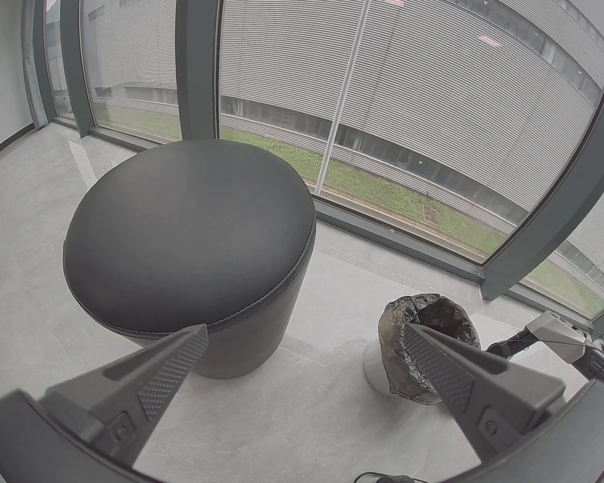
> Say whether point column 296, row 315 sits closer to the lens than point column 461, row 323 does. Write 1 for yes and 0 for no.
0
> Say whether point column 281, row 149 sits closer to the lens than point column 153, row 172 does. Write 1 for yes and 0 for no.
0
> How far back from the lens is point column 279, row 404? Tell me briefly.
Estimated at 17.5 inches.
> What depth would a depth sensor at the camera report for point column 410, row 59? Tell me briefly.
17.4 inches.
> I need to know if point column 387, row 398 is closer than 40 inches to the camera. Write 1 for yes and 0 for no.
1
